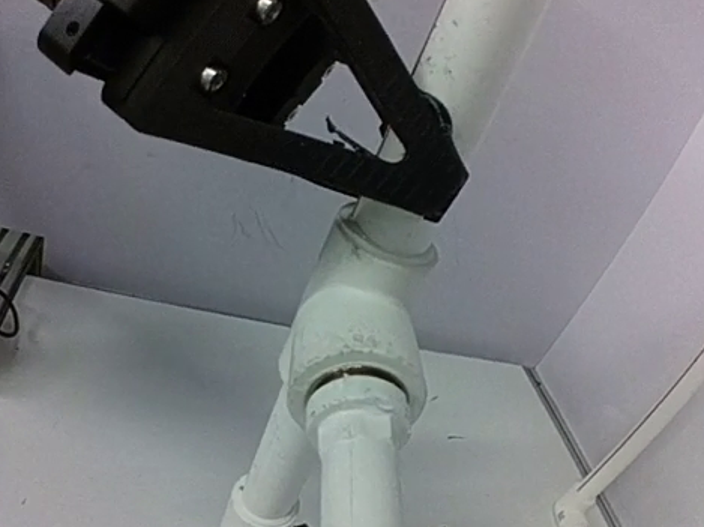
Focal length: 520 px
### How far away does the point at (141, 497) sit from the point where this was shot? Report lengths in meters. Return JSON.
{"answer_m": 0.370}

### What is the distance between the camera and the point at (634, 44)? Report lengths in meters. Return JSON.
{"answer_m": 0.527}

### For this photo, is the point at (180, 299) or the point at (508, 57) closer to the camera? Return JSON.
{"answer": "point at (508, 57)"}

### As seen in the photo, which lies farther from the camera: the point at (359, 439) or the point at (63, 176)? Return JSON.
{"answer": "point at (63, 176)"}

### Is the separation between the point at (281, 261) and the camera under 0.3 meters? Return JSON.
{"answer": false}

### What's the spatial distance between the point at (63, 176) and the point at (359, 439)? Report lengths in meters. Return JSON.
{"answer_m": 0.522}

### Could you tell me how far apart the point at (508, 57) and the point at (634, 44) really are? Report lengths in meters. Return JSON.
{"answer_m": 0.554}

